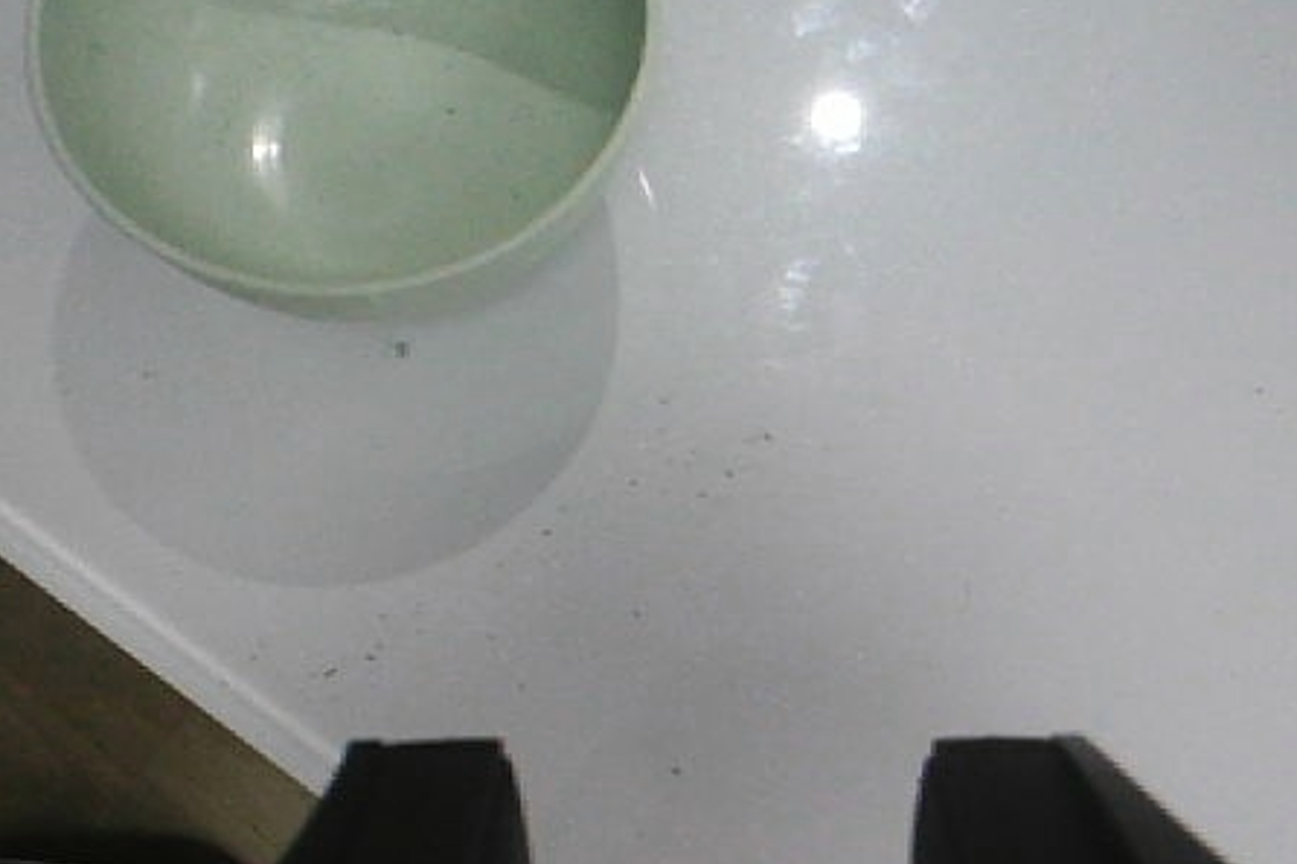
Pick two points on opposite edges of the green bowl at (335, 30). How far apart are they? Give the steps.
Physical size: about 12.7 cm
Edge pixels: (33, 56), (644, 56)
Apparent size = 644 - 33 = 611 px
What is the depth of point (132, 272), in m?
0.36
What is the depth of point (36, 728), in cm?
99.8
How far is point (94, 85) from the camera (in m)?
0.32
